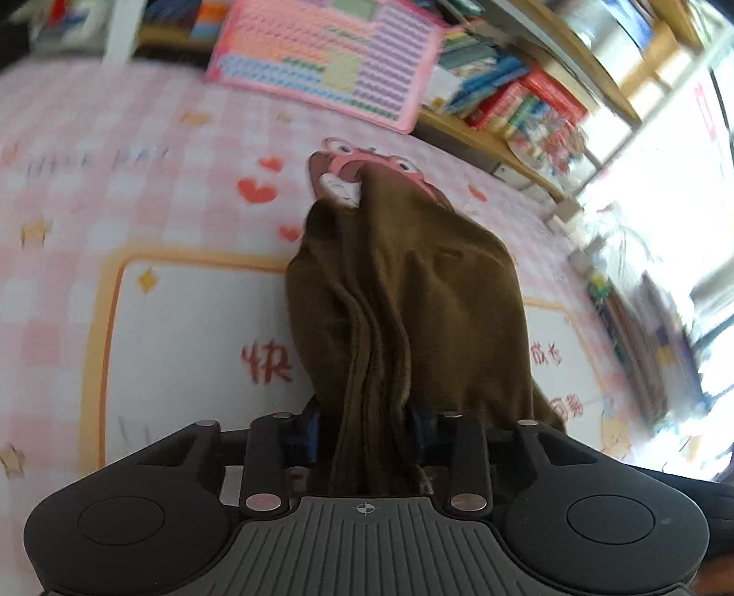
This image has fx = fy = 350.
What is the distance between the camera and the brown garment at 407,292? Round it. Tell me briefly.

I'd say 0.18 m.

From this vantage point, how far off is the pink checked sheet at 131,179? Round it. Tell me briefly.

Approximately 0.21 m.

Which is the closer of the two, pixel 245,291 or pixel 150,292? Tell me briefly.

The nearer one is pixel 150,292.

Can you tell how far the pink patterned board at 329,54 is from the camera? Round it. Tell me briefly.

0.39 m.

Need depth of pixel 432,134 from the camera. Round it. Tell me briefly.

Its depth is about 0.57 m.

I need to know which of pixel 101,486 and pixel 620,79 is farther from the camera. Tell me briefly.

It's pixel 620,79.

What's the depth of pixel 276,323 in this frame? Round it. Tell me briefly.

About 0.21 m.

what's the real distance the pink checked sheet at 131,179 to the pink patterned board at 329,54
Round it. Tell me briefly.

About 0.32 m, straight-line.

